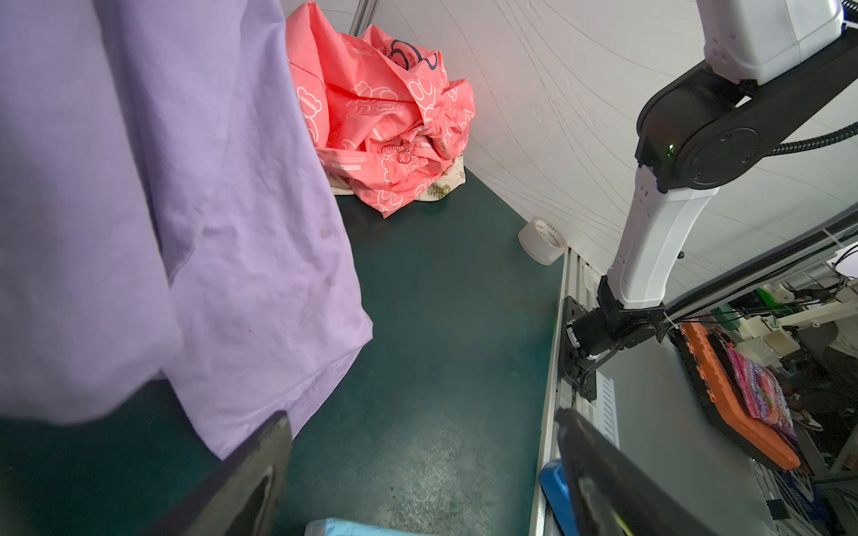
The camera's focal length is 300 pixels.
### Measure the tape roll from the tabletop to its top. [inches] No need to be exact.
2

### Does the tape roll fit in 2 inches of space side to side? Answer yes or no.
No.

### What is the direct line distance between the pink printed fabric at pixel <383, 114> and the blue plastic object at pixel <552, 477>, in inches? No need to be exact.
18

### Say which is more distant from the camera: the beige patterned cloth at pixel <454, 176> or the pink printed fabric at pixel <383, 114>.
beige patterned cloth

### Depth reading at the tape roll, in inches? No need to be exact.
25

